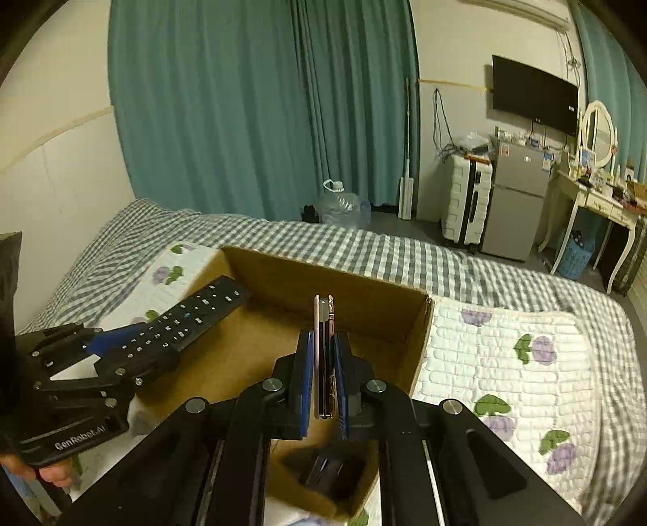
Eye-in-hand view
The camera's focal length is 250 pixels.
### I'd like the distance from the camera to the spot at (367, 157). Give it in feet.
In this image, the depth of the spot at (367, 157) is roughly 6.4 feet.

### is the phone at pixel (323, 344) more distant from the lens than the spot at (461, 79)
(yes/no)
no

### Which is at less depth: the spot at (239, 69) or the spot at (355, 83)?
In the depth comparison of the spot at (239, 69) and the spot at (355, 83), the closer one is the spot at (239, 69).

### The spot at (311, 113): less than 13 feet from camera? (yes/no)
yes

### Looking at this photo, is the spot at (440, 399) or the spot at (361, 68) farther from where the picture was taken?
Comparing how far the spot at (440, 399) and the spot at (361, 68) are from the camera, the farther is the spot at (361, 68).

